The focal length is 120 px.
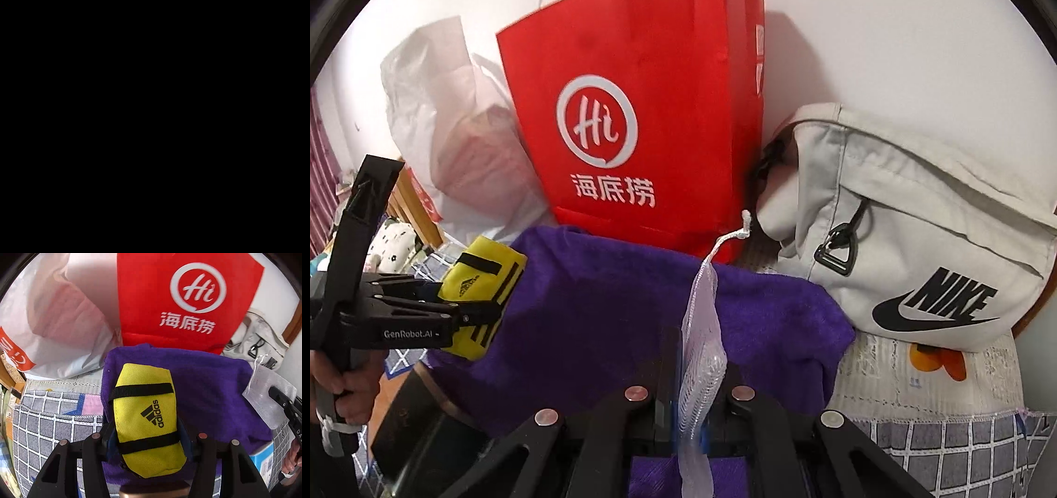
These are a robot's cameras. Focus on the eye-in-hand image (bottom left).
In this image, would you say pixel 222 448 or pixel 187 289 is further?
pixel 187 289

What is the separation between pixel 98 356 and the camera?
18.4cm

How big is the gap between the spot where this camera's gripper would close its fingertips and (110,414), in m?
0.048

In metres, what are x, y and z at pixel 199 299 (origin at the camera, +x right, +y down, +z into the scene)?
(0.072, -0.122, 0.124)

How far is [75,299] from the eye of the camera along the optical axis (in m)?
0.098

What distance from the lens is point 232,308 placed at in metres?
0.124

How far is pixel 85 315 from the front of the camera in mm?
125

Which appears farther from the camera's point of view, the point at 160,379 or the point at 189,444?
the point at 160,379

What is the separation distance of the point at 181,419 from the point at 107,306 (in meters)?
0.221

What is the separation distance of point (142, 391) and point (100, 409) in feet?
0.351

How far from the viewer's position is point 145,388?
0.104 m

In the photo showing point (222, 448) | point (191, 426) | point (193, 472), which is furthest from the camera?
point (193, 472)

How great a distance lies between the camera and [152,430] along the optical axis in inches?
3.55

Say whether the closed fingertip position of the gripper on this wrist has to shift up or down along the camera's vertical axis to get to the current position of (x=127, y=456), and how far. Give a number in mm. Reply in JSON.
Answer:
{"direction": "down", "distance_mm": 26}

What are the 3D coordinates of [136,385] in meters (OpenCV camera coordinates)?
(-0.011, 0.001, 0.103)

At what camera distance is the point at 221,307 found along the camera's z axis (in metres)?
0.128

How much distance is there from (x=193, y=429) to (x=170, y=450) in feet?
0.095

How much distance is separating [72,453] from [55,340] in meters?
0.123

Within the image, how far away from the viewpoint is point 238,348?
221 millimetres

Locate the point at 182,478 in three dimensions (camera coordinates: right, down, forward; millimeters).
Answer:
(42, 120, 106)

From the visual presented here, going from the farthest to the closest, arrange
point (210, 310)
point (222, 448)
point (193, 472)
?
point (210, 310) > point (193, 472) > point (222, 448)

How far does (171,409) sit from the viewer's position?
4.04 inches

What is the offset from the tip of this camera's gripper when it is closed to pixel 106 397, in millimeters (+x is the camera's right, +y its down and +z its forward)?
(-56, -16, 16)

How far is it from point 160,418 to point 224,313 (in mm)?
192

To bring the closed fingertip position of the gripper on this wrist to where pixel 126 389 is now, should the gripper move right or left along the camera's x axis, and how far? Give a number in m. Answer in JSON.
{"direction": "left", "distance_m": 0.019}

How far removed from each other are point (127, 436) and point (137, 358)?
0.135m

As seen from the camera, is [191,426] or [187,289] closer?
[191,426]
